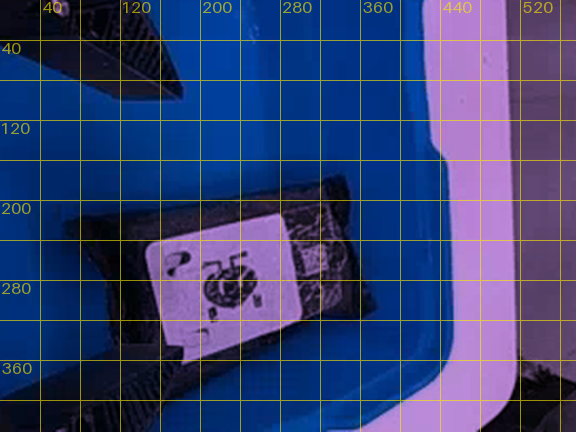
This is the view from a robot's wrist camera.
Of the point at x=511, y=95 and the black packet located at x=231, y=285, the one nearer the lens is the black packet located at x=231, y=285.
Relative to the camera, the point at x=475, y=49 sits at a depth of 0.35 m.
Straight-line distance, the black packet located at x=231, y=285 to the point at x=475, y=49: 0.28 m.
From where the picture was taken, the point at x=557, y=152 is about 1.82 m away.
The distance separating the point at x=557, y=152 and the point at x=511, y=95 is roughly 0.42 m.
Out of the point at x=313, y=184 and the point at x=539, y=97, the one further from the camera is the point at x=539, y=97.
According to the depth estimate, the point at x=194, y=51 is 0.24 m from the camera.
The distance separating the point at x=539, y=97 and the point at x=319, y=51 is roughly 1.80 m.
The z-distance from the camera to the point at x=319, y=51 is 0.26 m.
